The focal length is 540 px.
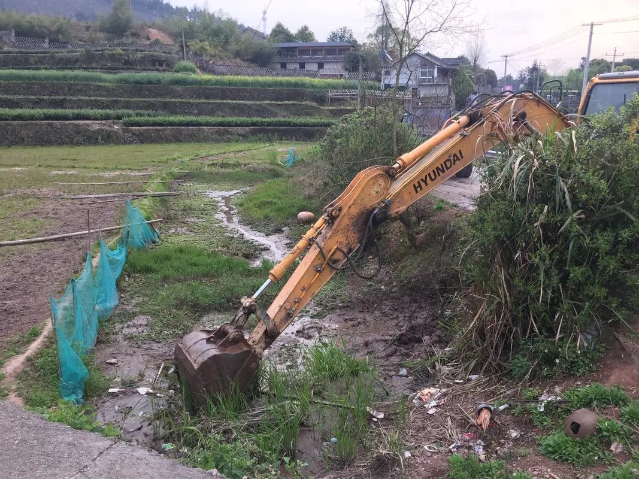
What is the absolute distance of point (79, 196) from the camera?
51.1 ft

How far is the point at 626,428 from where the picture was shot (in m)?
3.91

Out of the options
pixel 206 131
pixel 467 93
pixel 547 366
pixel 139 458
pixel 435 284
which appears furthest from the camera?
pixel 206 131

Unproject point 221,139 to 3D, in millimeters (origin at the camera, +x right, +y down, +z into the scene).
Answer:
(-6481, -6620, 35531)

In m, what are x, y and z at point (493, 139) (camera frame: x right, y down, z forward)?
(2.07, -1.19, 6.37)

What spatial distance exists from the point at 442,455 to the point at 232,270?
19.9 ft

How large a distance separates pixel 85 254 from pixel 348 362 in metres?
6.13

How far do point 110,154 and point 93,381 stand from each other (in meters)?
24.0

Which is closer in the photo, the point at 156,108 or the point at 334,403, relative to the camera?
the point at 334,403

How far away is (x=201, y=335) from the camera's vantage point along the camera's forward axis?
5352mm

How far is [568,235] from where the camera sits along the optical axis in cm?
516

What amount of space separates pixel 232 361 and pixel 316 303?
362 centimetres

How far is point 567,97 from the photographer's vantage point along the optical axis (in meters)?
22.5

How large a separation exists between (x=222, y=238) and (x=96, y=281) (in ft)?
15.3

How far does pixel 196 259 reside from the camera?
1012 cm

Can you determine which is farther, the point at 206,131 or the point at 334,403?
the point at 206,131

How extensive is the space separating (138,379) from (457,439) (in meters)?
3.63

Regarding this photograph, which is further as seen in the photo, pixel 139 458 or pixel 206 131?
pixel 206 131

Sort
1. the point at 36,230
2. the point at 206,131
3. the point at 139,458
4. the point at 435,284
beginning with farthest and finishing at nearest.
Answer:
1. the point at 206,131
2. the point at 36,230
3. the point at 435,284
4. the point at 139,458

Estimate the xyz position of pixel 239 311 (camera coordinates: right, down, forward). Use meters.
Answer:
(-0.79, 0.71, 5.28)

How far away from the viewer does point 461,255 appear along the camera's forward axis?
625 cm

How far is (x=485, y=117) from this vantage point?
636 cm

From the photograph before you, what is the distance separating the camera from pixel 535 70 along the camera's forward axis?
149ft
